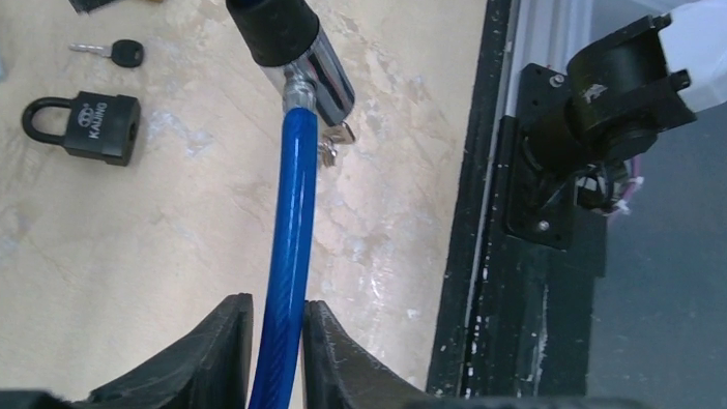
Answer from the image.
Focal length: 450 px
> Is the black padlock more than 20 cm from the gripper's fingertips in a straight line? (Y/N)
Y
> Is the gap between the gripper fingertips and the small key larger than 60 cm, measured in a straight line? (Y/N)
N
